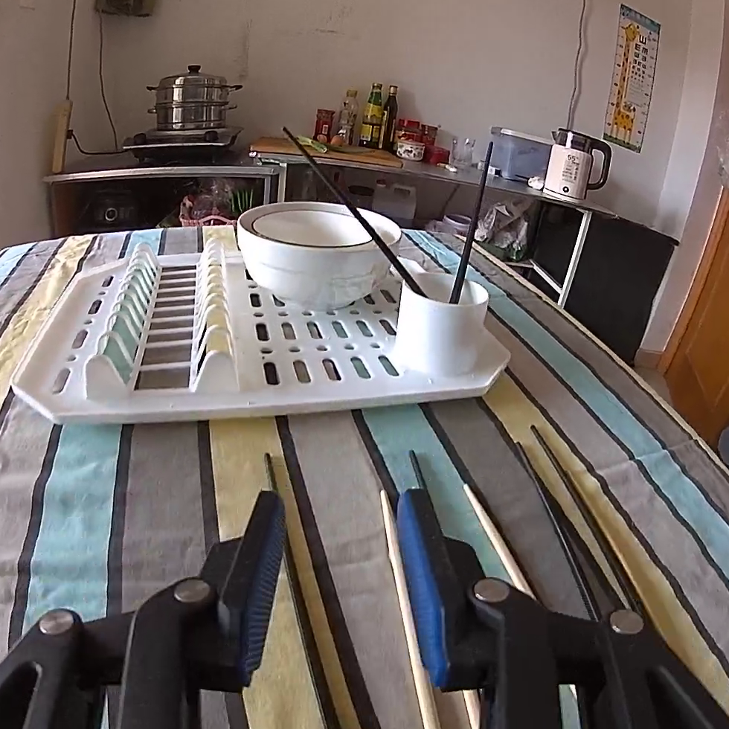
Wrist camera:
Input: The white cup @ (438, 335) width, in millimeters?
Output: I'd put it at 67 mm.
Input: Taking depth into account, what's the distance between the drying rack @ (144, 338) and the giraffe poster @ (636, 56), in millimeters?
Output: That's roughly 2184 mm.
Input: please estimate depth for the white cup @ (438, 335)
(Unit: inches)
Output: Roughly 12.8 in.
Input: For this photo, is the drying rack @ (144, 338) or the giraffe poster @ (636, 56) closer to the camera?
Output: The drying rack, I think.
